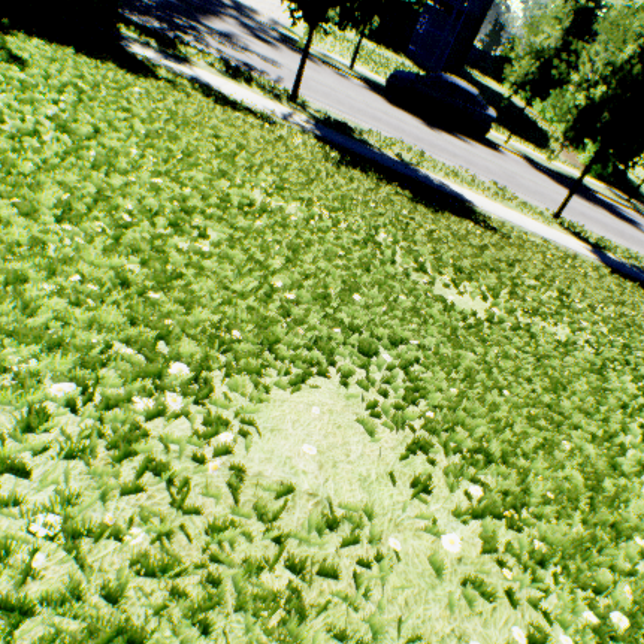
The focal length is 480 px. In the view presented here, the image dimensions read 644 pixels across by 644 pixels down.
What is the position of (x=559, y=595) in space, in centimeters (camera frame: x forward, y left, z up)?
(205, -111, -127)

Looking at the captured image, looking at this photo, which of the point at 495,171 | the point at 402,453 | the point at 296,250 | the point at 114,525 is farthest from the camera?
the point at 495,171

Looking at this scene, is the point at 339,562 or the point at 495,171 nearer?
the point at 339,562

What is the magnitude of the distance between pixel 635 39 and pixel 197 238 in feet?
43.1

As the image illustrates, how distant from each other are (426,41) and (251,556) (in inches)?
2417

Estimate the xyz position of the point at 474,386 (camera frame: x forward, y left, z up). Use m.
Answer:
(3.47, -1.15, -0.49)

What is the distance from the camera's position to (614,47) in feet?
35.6

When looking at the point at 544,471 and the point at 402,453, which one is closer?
the point at 402,453

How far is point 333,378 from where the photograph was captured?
3.01 m

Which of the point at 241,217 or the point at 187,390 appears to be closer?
the point at 187,390

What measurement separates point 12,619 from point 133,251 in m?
2.49

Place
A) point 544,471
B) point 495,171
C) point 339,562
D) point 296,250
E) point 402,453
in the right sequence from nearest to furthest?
point 339,562, point 402,453, point 544,471, point 296,250, point 495,171

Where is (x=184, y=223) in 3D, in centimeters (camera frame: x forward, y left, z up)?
(421, 113, 81)

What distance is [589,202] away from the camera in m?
19.2

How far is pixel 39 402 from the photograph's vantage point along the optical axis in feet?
6.88

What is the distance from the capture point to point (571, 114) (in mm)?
12186

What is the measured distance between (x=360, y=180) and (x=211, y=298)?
643 centimetres

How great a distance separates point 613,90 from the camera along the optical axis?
1159 cm

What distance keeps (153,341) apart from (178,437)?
30.4 inches

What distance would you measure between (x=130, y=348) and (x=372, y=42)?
33736mm

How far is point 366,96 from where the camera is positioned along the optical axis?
1889cm

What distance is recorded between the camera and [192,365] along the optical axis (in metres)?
2.56

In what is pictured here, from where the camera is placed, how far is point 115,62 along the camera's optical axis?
954 cm
